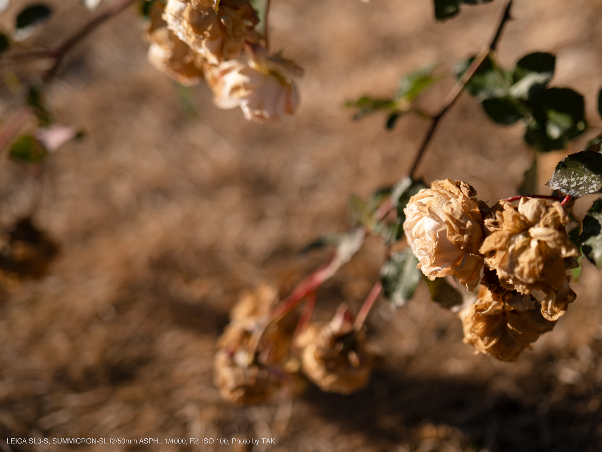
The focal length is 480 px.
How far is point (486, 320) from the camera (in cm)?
23.8
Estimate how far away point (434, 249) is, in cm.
21.8
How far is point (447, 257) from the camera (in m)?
0.22
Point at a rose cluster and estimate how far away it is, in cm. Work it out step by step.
Position in the image: (496, 261)
Edges: (427, 188), (553, 325)
Apparent size = √((553 − 427)² + (325 − 188)²) = 186 px
True size ≈ 8.6 cm
Distance from the camera = focal length × true size ÷ apparent size = 480 × 8.6 ÷ 186 = 22.2 cm
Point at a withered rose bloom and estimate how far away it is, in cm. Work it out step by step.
Position in the image: (531, 251)
Edges: (507, 201), (562, 314)
Apparent size = √((562 − 507)² + (314 − 201)²) = 126 px
True size ≈ 5.4 cm
Distance from the camera = focal length × true size ÷ apparent size = 480 × 5.4 ÷ 126 = 20.6 cm
